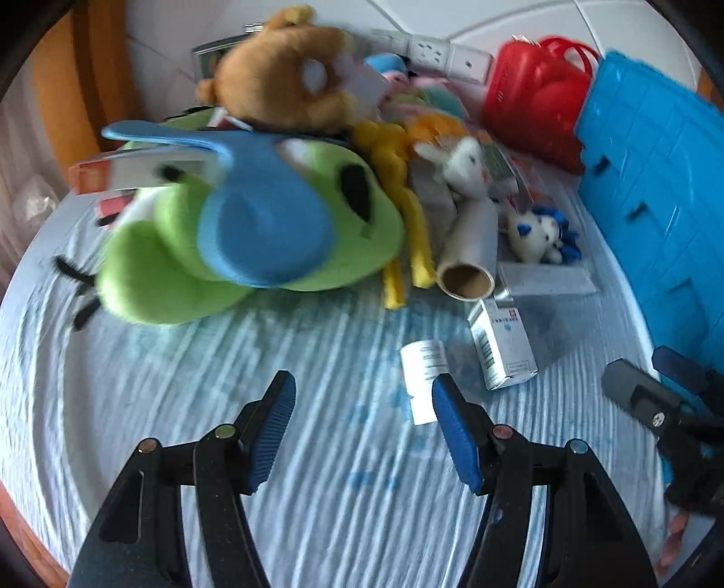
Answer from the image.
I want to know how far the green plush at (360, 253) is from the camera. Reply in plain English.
From the viewpoint of this photo, the green plush at (360, 253) is 16.0 centimetres away.

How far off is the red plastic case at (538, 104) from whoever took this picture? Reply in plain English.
The red plastic case at (538, 104) has a depth from the camera of 32.0 centimetres.

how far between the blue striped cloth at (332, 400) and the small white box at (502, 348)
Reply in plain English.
The blue striped cloth at (332, 400) and the small white box at (502, 348) sit about 12.2 centimetres from each other.

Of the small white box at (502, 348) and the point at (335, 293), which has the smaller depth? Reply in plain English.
Weighing the small white box at (502, 348) against the point at (335, 293) for camera distance, the nearer is the small white box at (502, 348).

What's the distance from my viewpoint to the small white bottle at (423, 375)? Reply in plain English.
From the viewpoint of this photo, the small white bottle at (423, 375) is 16.3 centimetres away.

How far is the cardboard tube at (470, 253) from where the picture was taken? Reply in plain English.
The cardboard tube at (470, 253) has a depth from the camera of 19.7 centimetres.

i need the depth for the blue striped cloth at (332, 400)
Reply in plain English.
In camera coordinates, the blue striped cloth at (332, 400) has a depth of 17.6 centimetres.

